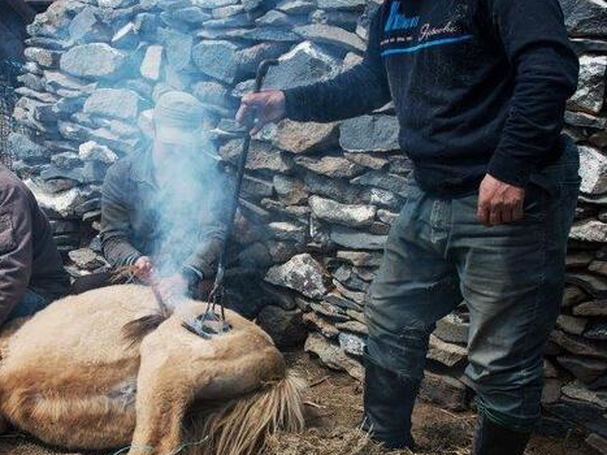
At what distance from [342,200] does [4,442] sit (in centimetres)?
237

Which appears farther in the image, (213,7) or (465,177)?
(213,7)

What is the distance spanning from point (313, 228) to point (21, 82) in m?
4.15

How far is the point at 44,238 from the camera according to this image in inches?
179

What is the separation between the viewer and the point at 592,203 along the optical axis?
380cm

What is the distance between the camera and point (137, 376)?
3722 millimetres

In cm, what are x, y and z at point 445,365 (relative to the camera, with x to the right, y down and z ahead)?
(76, 76, 432)

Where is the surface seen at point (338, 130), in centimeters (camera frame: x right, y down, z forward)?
(19, -57, 458)

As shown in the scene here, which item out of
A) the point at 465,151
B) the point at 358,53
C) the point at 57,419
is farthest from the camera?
the point at 358,53

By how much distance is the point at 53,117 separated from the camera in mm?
6365

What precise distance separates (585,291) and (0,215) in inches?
122

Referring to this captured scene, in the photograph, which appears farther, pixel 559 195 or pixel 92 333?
pixel 92 333

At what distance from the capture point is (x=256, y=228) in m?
5.01

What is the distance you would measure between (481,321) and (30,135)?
194 inches

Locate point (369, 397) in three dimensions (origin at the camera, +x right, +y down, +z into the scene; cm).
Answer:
(31, 82, 372)

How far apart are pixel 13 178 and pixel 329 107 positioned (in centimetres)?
193

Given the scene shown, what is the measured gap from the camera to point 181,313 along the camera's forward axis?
390 centimetres

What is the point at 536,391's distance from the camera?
3149 millimetres

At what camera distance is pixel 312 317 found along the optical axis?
4.94 meters

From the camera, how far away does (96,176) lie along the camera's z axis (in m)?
5.94

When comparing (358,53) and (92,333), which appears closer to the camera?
(92,333)

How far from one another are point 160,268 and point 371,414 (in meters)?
1.80

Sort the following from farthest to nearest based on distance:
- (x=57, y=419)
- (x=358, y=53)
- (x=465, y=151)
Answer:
(x=358, y=53)
(x=57, y=419)
(x=465, y=151)
